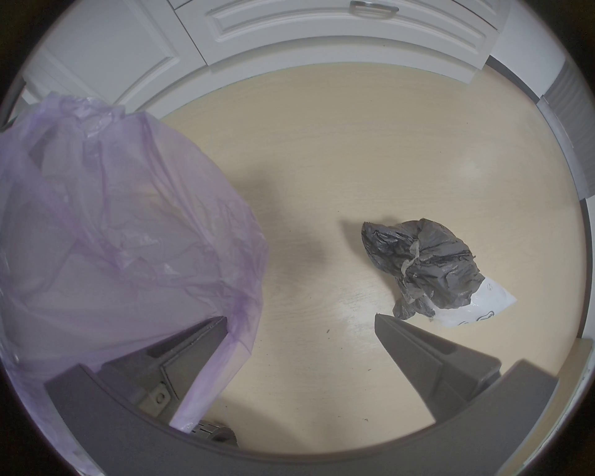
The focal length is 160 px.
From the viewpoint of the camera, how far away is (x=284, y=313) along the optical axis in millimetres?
206

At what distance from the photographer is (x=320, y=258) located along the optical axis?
0.693 ft

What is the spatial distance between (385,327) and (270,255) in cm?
17.1

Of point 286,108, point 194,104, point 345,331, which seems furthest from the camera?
point 194,104

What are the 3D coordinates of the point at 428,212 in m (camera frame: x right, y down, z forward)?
(0.196, -0.039, 0.198)

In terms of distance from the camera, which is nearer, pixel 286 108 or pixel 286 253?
pixel 286 253

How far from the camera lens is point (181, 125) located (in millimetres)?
314

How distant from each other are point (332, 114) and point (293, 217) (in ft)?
0.701

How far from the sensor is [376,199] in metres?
0.213

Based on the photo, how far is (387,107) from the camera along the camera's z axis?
236 mm

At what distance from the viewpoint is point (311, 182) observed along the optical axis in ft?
0.757

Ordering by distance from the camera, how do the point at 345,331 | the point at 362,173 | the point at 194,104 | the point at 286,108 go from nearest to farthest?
the point at 345,331 → the point at 362,173 → the point at 286,108 → the point at 194,104

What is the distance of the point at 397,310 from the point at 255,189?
0.268m

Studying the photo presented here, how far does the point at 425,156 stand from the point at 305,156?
8.18 inches

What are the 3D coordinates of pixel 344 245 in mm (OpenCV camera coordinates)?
(63, 9, 209)

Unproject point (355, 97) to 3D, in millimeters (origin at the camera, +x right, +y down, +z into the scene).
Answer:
(118, -284, 249)

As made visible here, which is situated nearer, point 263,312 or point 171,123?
point 263,312

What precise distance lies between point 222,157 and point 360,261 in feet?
0.972

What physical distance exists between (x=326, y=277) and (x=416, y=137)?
29.4 cm

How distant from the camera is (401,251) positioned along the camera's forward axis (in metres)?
0.125

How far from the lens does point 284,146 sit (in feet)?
0.817

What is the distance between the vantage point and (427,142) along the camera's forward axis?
0.214m
